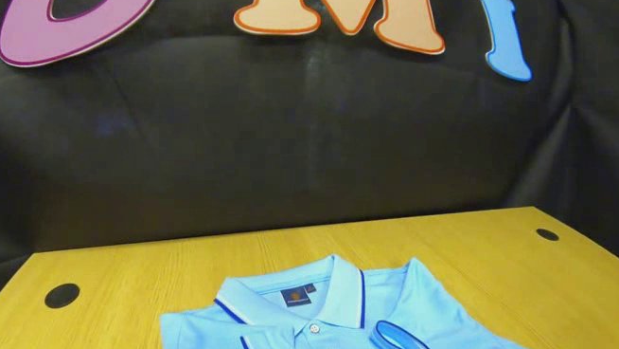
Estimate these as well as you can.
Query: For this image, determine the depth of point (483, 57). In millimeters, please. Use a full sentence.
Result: Point (483, 57) sits 456 mm from the camera.
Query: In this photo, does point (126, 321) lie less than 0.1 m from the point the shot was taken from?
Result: no
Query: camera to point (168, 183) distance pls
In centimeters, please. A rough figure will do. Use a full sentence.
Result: In camera coordinates, point (168, 183) has a depth of 39 cm.
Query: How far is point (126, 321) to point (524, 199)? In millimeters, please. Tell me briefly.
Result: Straight-line distance, point (126, 321) to point (524, 199): 788 mm.
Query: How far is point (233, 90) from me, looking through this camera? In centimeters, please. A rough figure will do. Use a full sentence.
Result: The camera sees point (233, 90) at a depth of 38 cm.
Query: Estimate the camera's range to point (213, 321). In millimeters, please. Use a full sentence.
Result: The estimated depth of point (213, 321) from the camera is 246 mm.
